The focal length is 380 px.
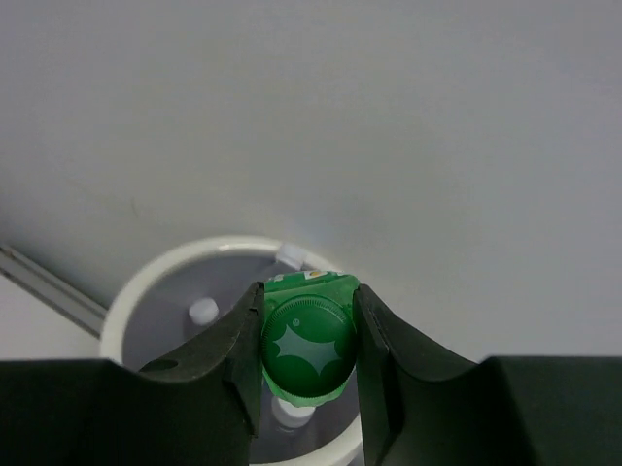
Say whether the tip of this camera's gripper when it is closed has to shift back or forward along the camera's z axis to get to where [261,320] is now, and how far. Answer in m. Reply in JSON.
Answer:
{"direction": "back", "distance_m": 0.026}

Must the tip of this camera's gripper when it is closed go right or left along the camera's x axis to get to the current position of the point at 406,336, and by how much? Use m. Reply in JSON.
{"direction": "right", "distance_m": 0.024}

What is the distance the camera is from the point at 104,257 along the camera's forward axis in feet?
2.028

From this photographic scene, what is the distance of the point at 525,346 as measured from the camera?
0.389 metres

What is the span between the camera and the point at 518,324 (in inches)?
15.04

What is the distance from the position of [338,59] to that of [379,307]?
29.4 centimetres

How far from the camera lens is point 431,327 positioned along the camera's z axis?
425 mm

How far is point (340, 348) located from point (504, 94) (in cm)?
28.1

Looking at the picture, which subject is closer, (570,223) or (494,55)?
(494,55)

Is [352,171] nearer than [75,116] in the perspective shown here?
Yes

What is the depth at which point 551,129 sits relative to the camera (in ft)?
0.997

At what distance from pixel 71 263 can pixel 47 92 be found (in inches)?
11.42

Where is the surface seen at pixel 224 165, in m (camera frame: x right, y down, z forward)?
(-0.109, -0.085, 0.449)

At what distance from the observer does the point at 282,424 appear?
350 millimetres

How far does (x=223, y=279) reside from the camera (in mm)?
438

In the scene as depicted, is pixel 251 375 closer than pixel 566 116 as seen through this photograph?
Yes

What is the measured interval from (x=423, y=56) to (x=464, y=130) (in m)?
0.071

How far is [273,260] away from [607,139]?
327 mm

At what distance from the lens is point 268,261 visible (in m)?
0.438

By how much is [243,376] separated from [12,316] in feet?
2.203

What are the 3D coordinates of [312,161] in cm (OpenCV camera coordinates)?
(-0.6, -8.0, 40.1)

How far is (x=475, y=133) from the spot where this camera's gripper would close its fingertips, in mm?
252

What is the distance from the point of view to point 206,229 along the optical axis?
19.79 inches

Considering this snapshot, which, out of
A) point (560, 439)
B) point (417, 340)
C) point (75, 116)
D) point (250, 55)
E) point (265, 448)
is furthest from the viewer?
point (75, 116)

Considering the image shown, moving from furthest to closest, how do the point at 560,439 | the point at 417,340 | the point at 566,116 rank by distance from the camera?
the point at 566,116 > the point at 417,340 > the point at 560,439

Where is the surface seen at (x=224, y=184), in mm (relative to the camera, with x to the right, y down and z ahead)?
(-112, -64, 461)

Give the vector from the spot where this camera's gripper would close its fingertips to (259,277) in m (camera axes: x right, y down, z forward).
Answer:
(-0.066, 0.024, 0.298)
